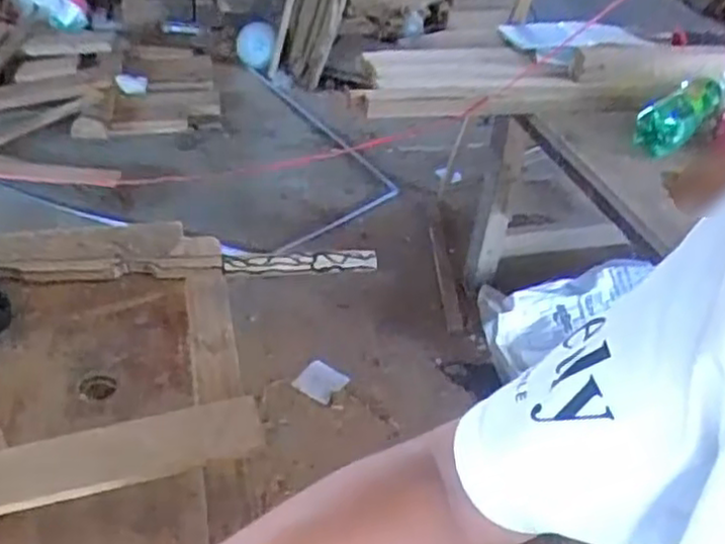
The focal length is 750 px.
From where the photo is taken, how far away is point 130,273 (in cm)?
57.3

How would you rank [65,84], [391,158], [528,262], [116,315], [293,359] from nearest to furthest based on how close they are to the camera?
[116,315], [293,359], [528,262], [391,158], [65,84]

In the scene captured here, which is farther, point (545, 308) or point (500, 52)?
point (545, 308)

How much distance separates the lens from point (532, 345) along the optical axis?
5.670 ft

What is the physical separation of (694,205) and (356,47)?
179.9 cm

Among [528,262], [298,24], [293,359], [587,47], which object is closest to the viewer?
[587,47]

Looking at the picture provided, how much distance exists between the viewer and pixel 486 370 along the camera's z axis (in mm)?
1704

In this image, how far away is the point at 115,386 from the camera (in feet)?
1.611

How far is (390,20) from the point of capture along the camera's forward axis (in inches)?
107.21

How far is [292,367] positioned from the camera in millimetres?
1703

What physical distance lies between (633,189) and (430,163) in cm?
111.9

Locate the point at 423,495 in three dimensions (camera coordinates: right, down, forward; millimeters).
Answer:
(30, 110, 369)

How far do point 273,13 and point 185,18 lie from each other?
1.048ft

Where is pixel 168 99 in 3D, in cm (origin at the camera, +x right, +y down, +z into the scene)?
(-70.0, -62.1, 267.8)

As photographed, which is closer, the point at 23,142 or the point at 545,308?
the point at 545,308

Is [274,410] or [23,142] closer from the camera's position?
[274,410]

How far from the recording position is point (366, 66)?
1.457 metres

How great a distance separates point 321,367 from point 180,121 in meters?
1.274

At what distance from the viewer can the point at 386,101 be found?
1.341 metres

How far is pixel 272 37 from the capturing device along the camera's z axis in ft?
9.121

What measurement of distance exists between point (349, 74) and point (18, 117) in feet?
3.740

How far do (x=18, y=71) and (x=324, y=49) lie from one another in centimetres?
104.6

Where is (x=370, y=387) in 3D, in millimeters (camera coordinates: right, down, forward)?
(18, 261, 1682)
